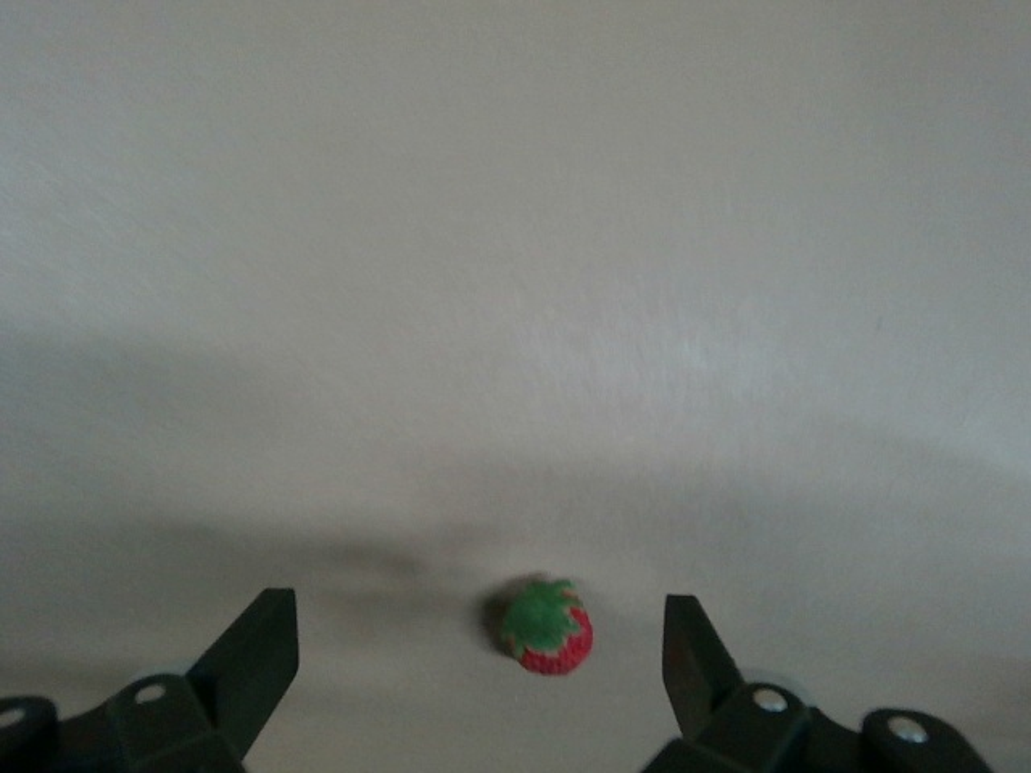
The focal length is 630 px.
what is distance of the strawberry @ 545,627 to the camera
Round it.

Approximately 21 cm.

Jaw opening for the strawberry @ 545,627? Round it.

Approximately 3 cm.

